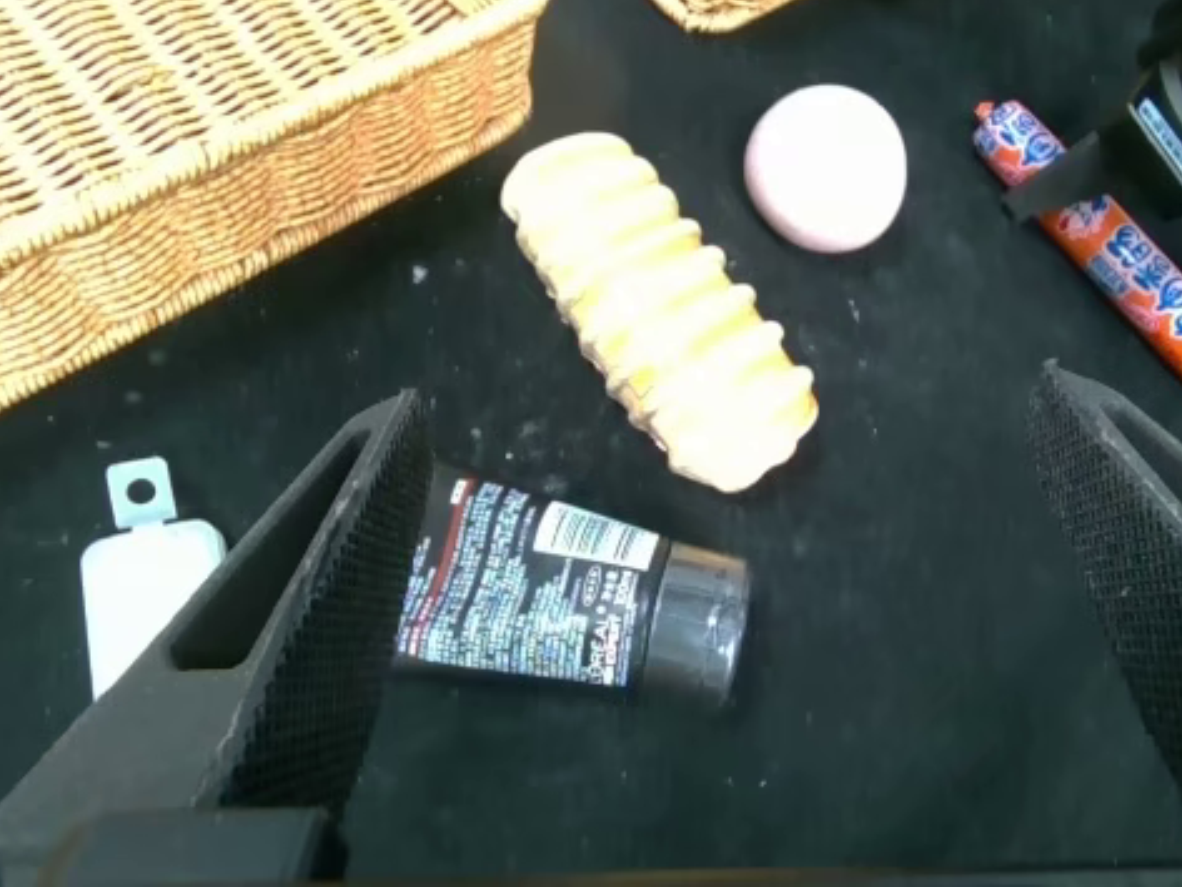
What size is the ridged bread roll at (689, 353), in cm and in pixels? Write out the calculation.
Actual span ≈ 14.5 cm
Endpoints: (531, 151), (777, 464)
Span in pixels = sqrt((777 - 531)^2 + (464 - 151)^2) = 398 px
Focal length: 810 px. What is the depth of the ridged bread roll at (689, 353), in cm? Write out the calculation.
Distance from the camera = focal length * actual span / span in pixels = 810 * 14.5 / 398 = 29.5 cm
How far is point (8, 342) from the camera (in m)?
0.227
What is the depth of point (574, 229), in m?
0.286
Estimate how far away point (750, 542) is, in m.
0.295
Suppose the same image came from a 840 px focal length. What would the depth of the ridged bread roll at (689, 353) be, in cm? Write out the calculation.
Distance from the camera = focal length * actual span / span in pixels = 840 * 14.5 / 398 = 30.6 cm
